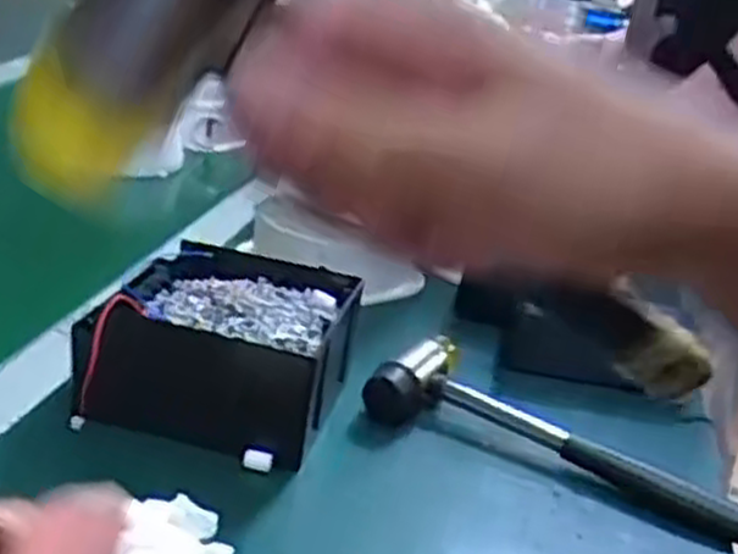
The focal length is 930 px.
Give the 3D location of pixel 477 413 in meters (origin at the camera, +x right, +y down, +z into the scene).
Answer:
(0.067, 0.084, 0.579)

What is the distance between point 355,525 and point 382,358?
0.411 feet

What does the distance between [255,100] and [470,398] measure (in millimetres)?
389

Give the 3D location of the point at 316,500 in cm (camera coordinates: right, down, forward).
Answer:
(-2.8, 12.0, 50.3)

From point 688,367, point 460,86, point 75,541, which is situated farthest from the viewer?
point 688,367

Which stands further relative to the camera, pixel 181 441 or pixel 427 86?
pixel 181 441

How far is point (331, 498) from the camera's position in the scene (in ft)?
1.66

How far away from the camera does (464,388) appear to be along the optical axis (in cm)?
58.6

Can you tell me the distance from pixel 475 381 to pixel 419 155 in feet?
1.25

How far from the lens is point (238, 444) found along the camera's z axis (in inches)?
20.38

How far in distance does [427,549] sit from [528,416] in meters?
0.12

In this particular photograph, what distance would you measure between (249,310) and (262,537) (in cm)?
13.4

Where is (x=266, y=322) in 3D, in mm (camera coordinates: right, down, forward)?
(-59, 26, 541)

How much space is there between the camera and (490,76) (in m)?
0.21

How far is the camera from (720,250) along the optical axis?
24.0cm

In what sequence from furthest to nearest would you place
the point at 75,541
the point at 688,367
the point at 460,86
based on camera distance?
the point at 688,367 > the point at 460,86 > the point at 75,541

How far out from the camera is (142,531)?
421 millimetres

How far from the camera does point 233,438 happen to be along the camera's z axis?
0.52 meters

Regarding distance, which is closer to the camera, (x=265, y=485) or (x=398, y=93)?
(x=398, y=93)

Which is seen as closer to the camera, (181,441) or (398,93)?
(398,93)

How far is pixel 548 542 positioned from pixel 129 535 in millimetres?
218

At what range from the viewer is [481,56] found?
0.21m

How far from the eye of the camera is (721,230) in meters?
0.23
